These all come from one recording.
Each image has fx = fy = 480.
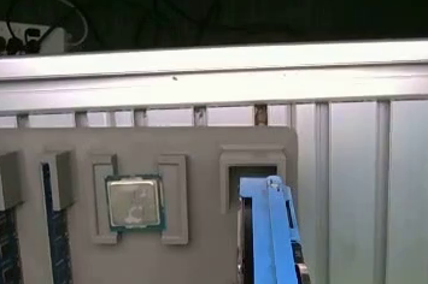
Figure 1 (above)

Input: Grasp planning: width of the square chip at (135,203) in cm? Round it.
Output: 4
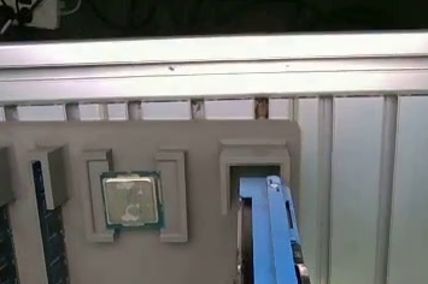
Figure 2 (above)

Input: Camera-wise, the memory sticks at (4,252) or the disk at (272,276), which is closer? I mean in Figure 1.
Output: disk
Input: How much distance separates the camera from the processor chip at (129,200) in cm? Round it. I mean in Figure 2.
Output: 30
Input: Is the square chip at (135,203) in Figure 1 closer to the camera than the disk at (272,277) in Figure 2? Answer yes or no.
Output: no
